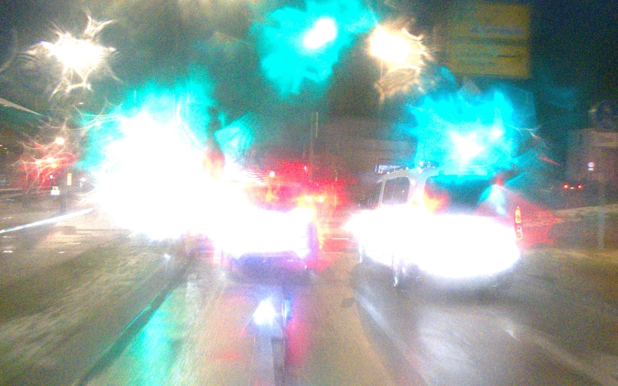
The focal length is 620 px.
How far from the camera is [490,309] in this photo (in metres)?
8.11

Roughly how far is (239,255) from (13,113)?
24.9 m

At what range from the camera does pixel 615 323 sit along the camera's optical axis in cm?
733

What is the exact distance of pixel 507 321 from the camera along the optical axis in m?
7.37

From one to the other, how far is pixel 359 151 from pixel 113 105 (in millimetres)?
29717

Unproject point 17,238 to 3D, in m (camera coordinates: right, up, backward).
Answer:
(-8.27, -1.22, -17.44)

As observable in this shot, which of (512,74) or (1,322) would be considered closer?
(1,322)

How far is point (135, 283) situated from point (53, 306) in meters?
1.59

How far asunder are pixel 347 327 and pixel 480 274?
232 cm

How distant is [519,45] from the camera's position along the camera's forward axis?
16759 millimetres

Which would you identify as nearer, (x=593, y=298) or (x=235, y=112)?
(x=593, y=298)

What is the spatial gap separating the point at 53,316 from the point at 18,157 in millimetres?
31379

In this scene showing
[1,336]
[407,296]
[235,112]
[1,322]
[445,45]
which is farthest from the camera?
[235,112]

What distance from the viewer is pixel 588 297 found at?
8.82 metres

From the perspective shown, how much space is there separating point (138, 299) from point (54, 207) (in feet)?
153

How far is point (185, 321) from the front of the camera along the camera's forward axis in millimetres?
7179

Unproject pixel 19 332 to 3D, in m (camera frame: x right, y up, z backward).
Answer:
(-2.71, -1.24, -5.78)

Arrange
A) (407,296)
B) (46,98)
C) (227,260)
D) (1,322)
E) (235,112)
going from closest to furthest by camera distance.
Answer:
(1,322) < (407,296) < (227,260) < (46,98) < (235,112)

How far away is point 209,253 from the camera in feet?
33.0

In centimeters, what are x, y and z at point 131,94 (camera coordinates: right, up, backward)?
(-935, 496, -3227)

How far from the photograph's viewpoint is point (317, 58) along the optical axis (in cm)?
1686

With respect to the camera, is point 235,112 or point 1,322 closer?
point 1,322

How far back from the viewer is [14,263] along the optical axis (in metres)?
11.9
